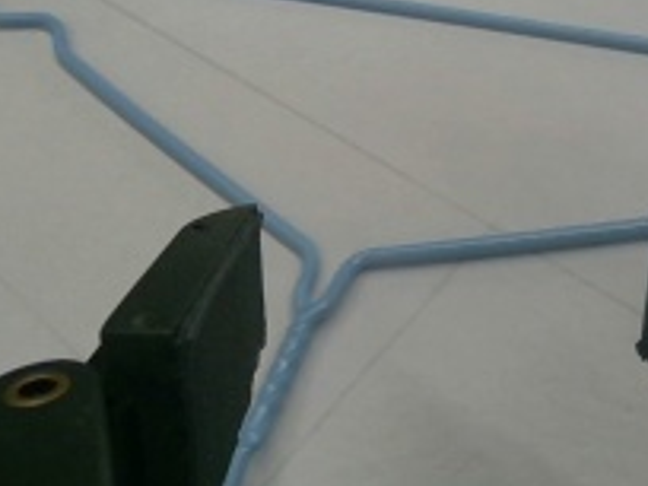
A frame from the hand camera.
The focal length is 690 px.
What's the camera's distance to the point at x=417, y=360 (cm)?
It's roughly 16.4cm from the lens.
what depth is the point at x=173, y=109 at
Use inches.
The depth is 8.8in.
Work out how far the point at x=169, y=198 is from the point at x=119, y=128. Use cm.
Best guess: 3.6cm.
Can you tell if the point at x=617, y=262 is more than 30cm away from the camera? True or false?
False
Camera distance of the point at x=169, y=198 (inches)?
8.0in from the camera.
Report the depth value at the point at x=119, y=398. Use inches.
I'd say 2.8in.
